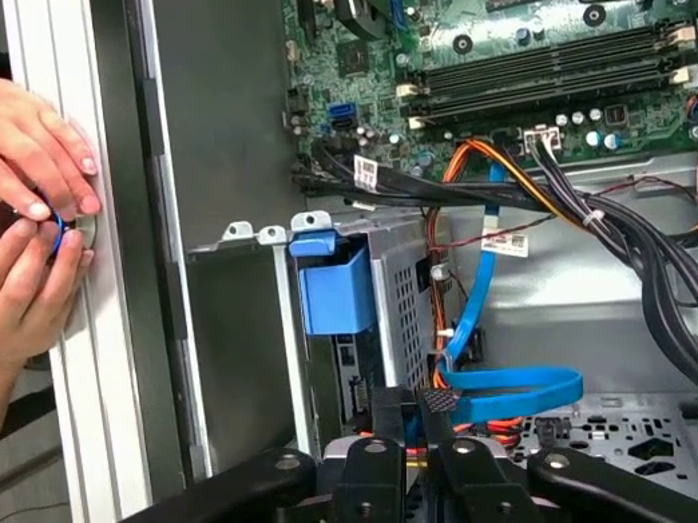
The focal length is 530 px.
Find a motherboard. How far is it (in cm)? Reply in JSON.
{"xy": [508, 14], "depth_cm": 31.2}
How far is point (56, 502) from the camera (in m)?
1.28
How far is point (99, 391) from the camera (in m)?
0.47
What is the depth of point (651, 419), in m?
0.30
